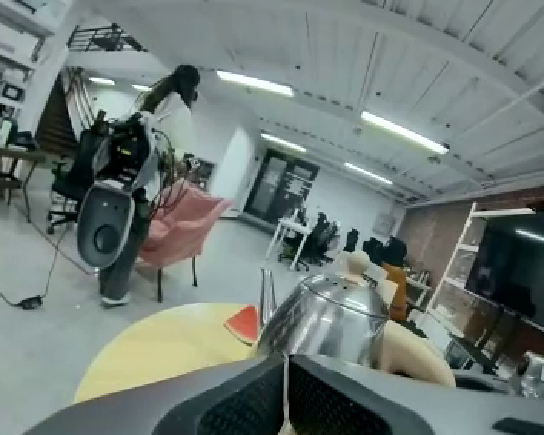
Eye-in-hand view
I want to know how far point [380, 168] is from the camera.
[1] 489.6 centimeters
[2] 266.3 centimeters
1
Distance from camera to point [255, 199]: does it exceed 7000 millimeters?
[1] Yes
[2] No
2
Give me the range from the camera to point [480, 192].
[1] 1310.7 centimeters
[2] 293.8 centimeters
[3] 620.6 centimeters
2
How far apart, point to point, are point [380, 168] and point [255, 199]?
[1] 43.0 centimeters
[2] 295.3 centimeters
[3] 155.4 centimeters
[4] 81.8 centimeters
2
